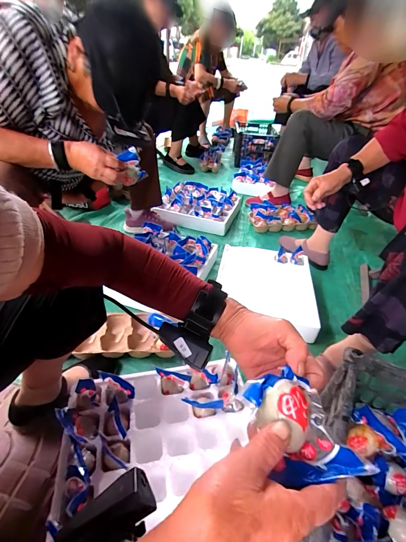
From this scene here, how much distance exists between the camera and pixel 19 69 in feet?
1.92

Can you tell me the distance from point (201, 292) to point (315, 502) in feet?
0.69

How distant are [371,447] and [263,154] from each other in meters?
2.00

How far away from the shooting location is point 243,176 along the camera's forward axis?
1698 millimetres

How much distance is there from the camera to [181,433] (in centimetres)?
54.5

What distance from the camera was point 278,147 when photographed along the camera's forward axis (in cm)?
151.0

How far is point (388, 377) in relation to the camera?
491mm

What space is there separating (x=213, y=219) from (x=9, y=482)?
1.06m

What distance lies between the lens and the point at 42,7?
0.54 metres

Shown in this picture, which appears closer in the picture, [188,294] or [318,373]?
[318,373]

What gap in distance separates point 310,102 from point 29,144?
1.18 meters

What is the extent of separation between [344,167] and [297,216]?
0.54 metres

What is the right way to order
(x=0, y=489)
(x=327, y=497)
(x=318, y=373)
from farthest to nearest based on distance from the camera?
(x=0, y=489)
(x=318, y=373)
(x=327, y=497)

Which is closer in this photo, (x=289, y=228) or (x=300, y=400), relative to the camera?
(x=300, y=400)

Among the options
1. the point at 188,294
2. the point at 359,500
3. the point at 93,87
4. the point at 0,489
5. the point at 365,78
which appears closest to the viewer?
the point at 188,294

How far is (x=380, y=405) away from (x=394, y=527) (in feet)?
0.59

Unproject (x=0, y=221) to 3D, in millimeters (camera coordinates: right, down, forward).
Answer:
(-140, -34, 192)

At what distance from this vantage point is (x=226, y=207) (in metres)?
1.36

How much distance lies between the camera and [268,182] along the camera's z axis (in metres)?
1.61

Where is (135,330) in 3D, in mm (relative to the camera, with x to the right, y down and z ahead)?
(-194, 171, 792)

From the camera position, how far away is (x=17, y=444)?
57.6cm

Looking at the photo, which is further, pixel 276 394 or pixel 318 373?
pixel 318 373

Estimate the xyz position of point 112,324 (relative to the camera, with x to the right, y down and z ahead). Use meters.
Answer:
(-0.261, 0.156, 0.804)
